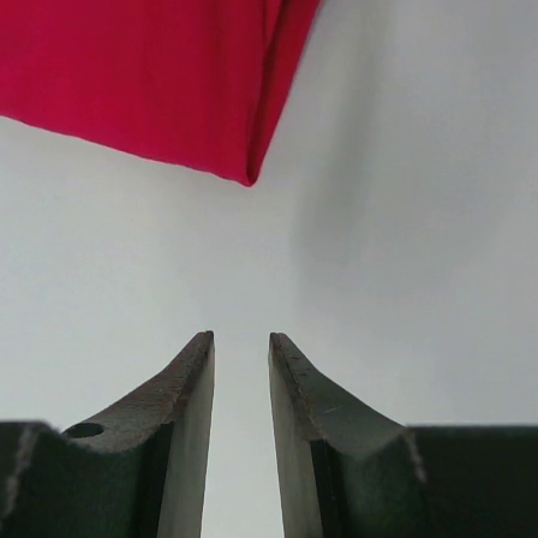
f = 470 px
L/R of the red cloth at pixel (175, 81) w.r.t. gripper: left
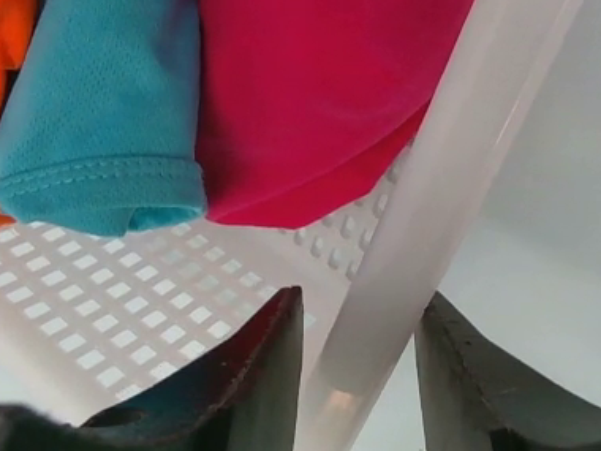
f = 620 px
L/R of the white slatted plastic basket at pixel (90, 317) w.r.t. gripper: left
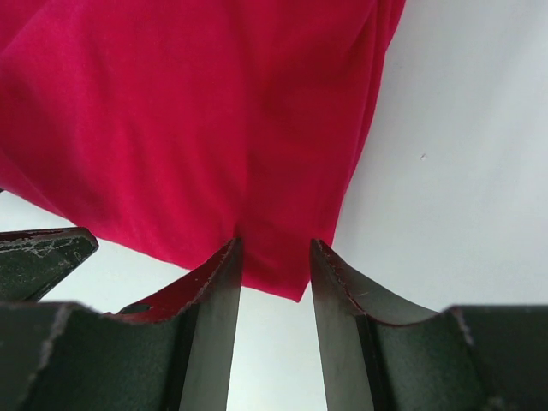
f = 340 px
L/R of the red cloth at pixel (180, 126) w.r.t. gripper: left
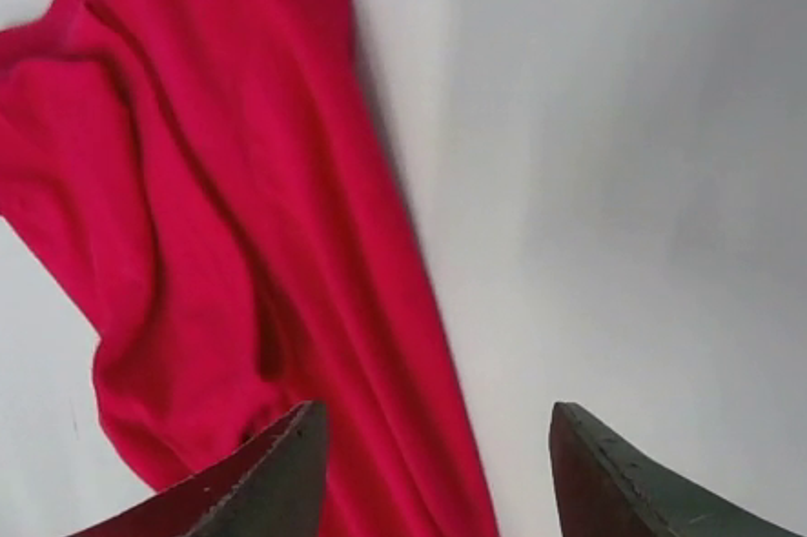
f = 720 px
L/R of the red cloth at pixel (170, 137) w.r.t. gripper: left
